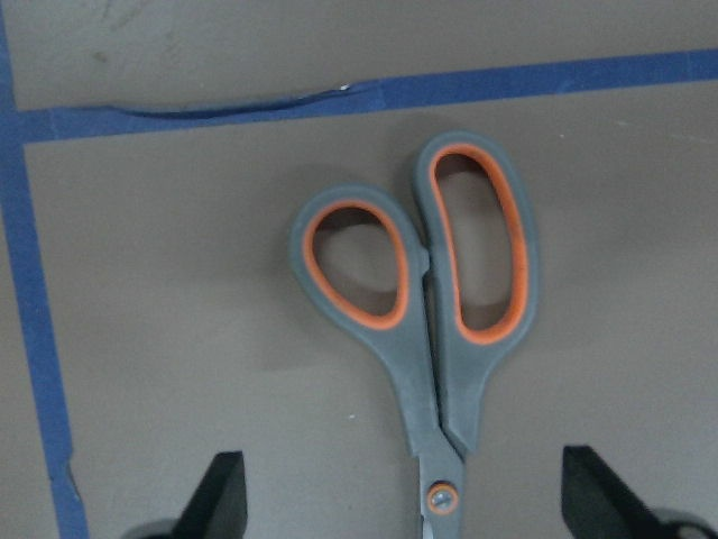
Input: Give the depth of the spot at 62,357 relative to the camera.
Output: The z-distance from the camera to the spot at 62,357 is 6.8 inches.
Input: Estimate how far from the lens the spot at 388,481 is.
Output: As far as I can tell, the spot at 388,481 is 7.2 inches from the camera.
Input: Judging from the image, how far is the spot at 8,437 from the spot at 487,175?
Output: The distance of the spot at 8,437 from the spot at 487,175 is about 7.2 inches.
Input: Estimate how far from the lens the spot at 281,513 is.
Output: The distance from the camera to the spot at 281,513 is 7.2 inches.
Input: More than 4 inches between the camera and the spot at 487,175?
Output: Yes.
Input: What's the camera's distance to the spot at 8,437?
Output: The spot at 8,437 has a depth from the camera of 6.8 inches.
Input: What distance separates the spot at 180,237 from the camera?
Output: Along the camera's viewing axis, the spot at 180,237 is 6.7 inches out.
